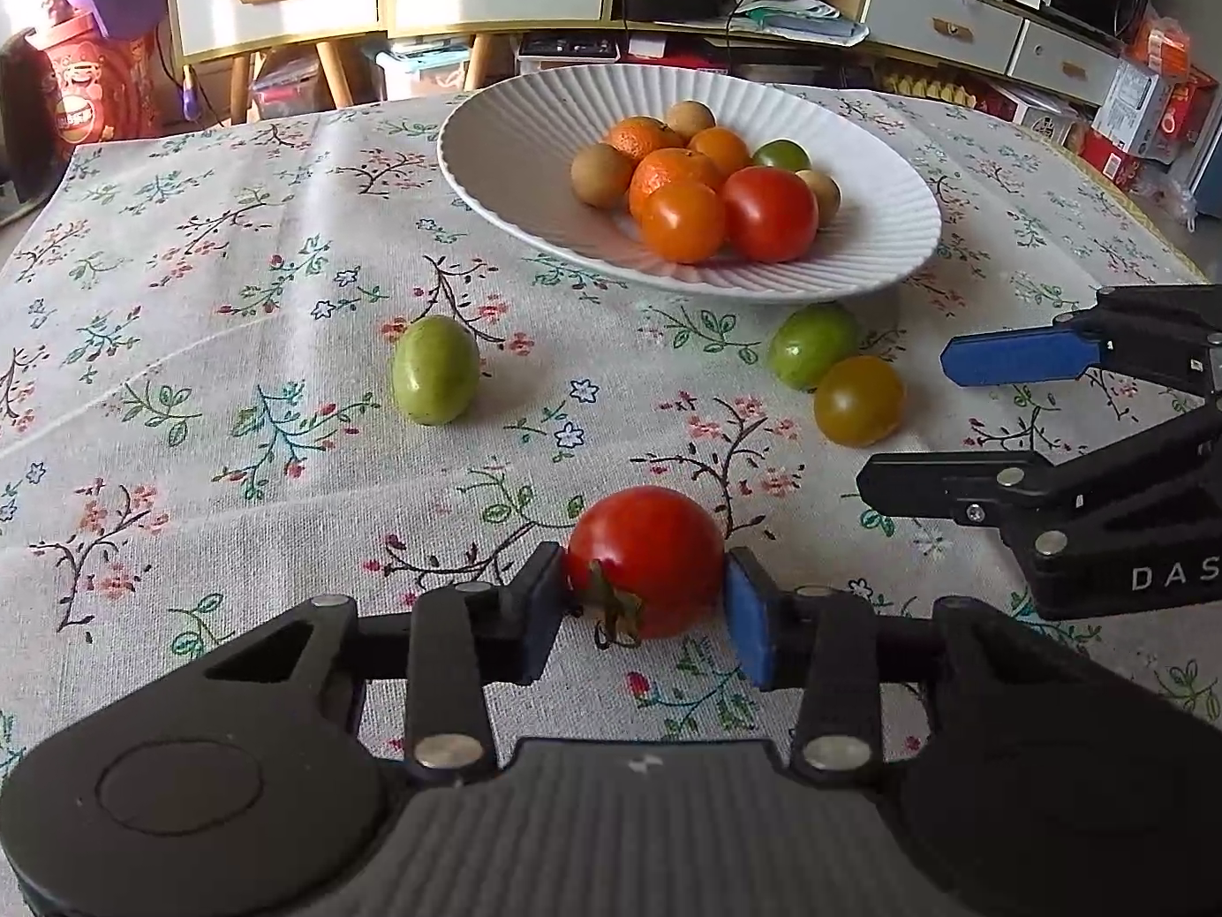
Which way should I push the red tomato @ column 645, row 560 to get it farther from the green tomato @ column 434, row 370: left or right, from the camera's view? right
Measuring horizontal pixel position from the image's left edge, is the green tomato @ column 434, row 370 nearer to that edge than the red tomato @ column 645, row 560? yes
